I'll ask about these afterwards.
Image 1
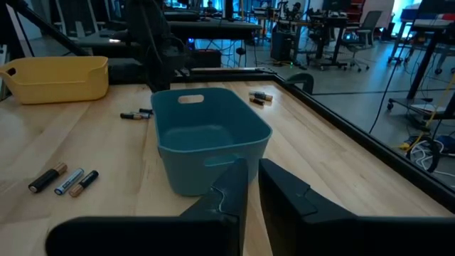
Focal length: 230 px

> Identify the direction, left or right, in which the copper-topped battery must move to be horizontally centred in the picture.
Right
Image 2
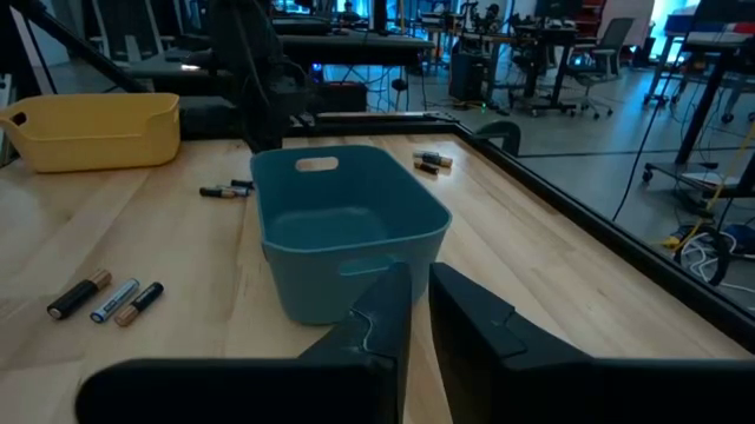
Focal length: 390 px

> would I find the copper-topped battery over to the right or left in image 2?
Left
